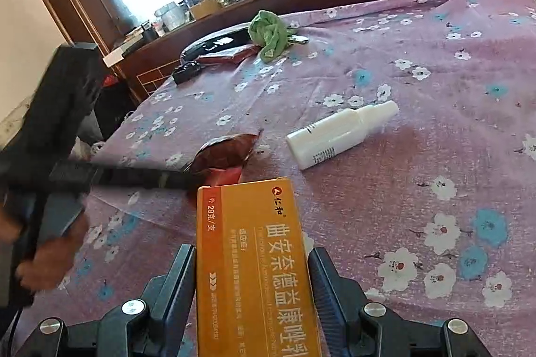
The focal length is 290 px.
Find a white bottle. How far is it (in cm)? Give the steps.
Location: (318, 142)
Edge pixels: (337, 112), (352, 146)
Size in the image = √((352 - 337)² + (146 - 112)²) = 37 px
Physical size ≈ 2.9 cm
Distance from the camera = focal length · physical size / size in the image = 290 · 2.9 / 37 = 22.7 cm
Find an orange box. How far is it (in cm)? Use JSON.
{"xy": [260, 351], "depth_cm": 8.8}
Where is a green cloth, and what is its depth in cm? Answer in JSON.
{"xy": [268, 31], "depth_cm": 49.2}
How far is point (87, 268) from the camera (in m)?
0.257
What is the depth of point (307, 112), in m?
0.298
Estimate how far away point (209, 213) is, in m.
0.129
